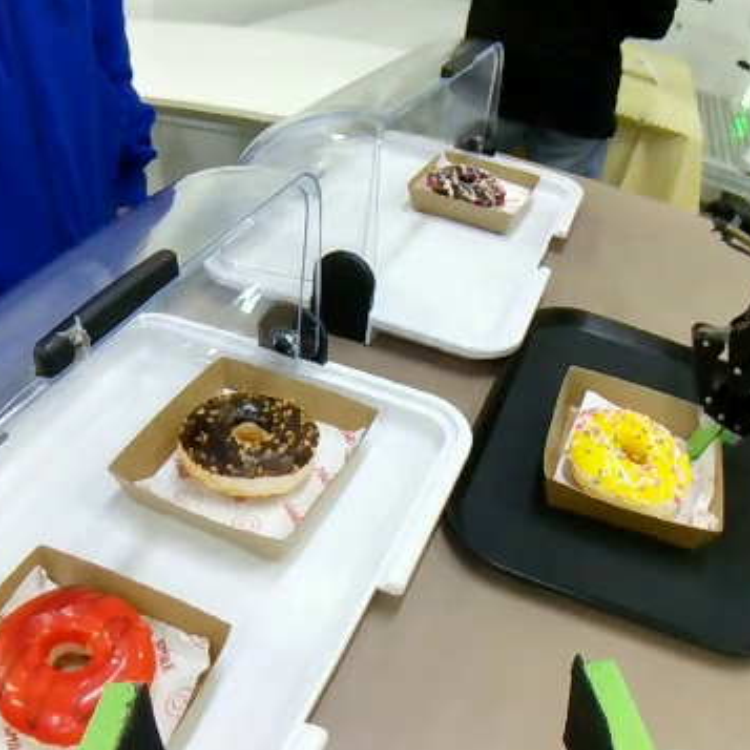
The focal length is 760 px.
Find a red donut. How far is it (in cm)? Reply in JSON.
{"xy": [40, 688], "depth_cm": 35.7}
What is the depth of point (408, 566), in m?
0.447
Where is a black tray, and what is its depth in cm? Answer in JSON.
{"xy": [727, 595], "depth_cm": 46.3}
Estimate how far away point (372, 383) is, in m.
0.563
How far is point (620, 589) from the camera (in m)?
0.464
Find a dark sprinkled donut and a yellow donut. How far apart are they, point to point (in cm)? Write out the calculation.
Dark sprinkled donut: pixel (242, 435), depth ≈ 50.5 cm
Yellow donut: pixel (629, 463), depth ≈ 51.5 cm
Gap across the image ≈ 27.5 cm
Depth gap = 51.5 - 50.5 = 1.0 cm
Straight-line distance = √(gap across the image² + depth gap²) = √(27.5² + 1.0²) = 27.5 cm
